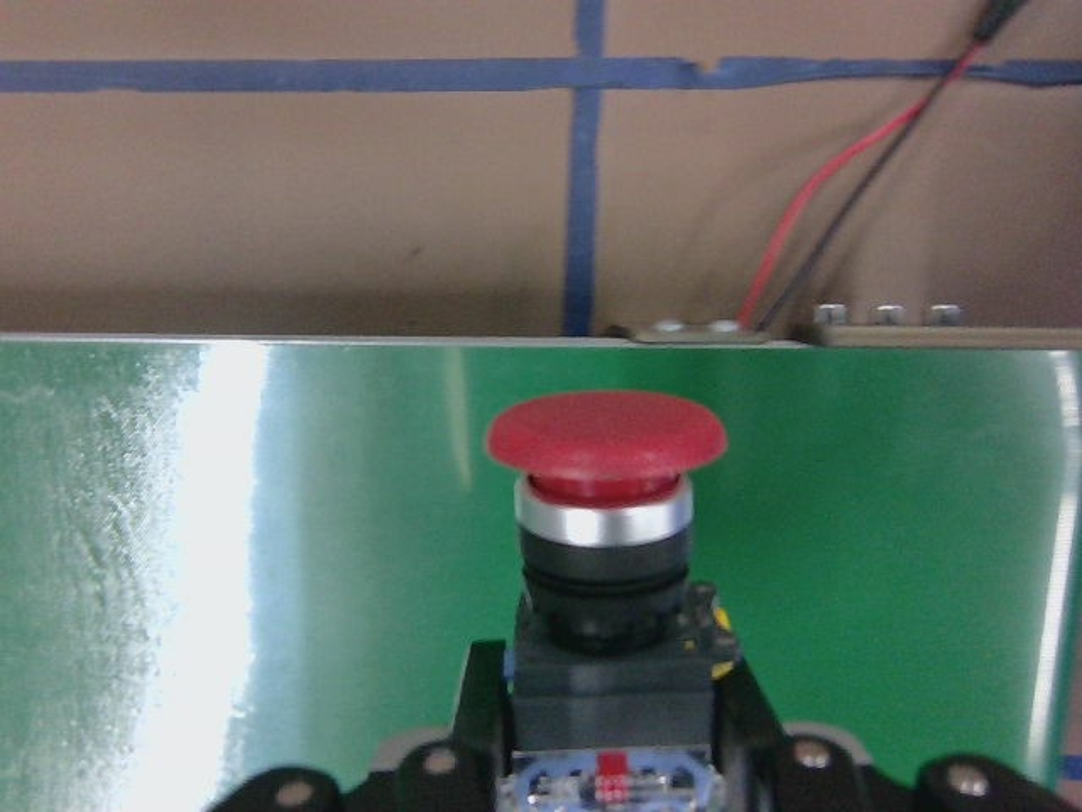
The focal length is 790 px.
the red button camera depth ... 13.1 cm
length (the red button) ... 4.1 cm
